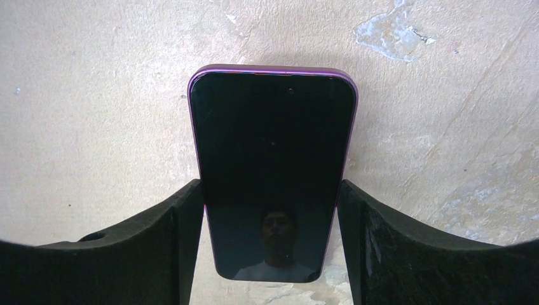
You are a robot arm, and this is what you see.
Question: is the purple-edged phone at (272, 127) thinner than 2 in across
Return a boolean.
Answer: False

